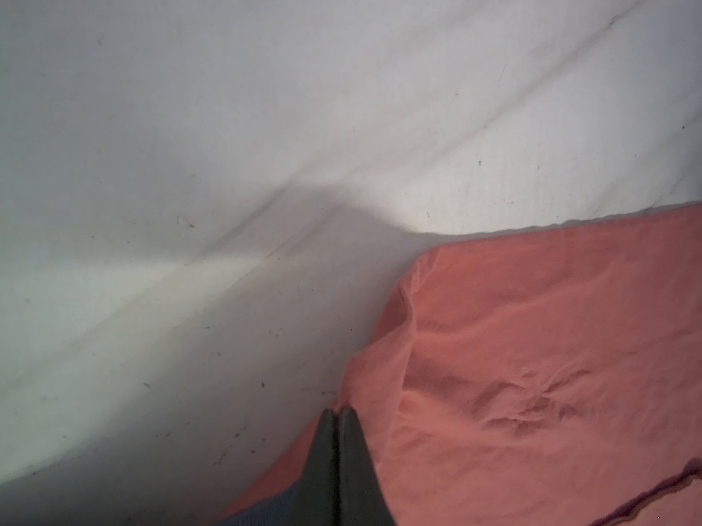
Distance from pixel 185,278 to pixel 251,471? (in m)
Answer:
0.097 m
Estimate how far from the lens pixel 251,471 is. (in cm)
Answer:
14.8 cm
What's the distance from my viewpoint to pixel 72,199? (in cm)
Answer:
10.9 cm
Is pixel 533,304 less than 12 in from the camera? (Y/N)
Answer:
Y
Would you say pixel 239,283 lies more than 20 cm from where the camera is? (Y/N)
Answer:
N
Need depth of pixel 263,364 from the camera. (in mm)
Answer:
142 mm
